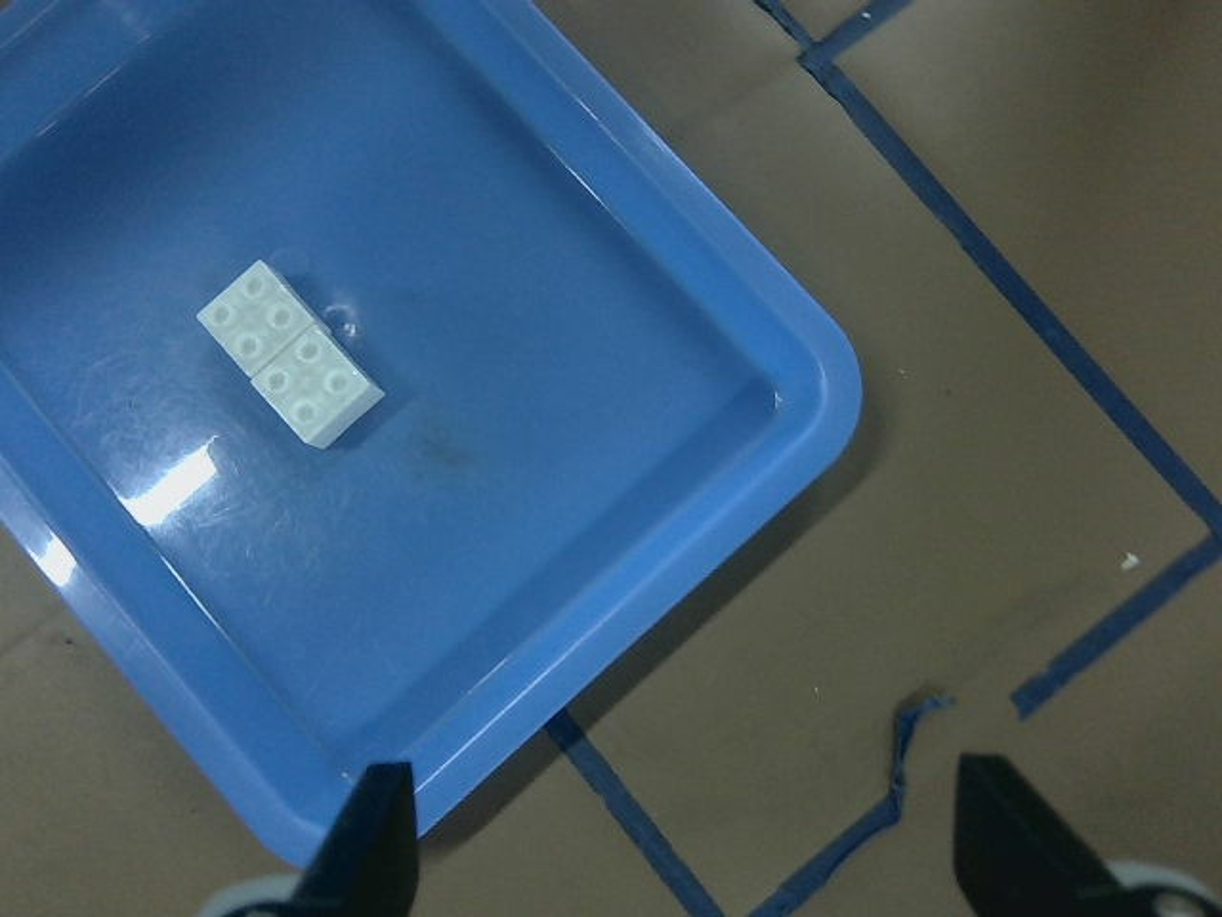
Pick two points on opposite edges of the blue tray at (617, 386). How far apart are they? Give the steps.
Physical span ≈ 26.4 cm
Edge pixels: (60, 588), (609, 88)
Span in pixels = √((609 - 60)² + (588 - 88)²) = 743 px
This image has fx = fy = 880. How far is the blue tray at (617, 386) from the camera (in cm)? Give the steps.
Depth = focal length · physical span / span in pixels = 880 · 26.4 / 743 = 31.3 cm
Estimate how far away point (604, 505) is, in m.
0.34
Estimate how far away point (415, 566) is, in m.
0.33
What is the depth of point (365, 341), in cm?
34.5
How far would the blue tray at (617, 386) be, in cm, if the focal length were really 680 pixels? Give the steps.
Depth = focal length · physical span / span in pixels = 680 · 26.4 / 743 = 24.2 cm
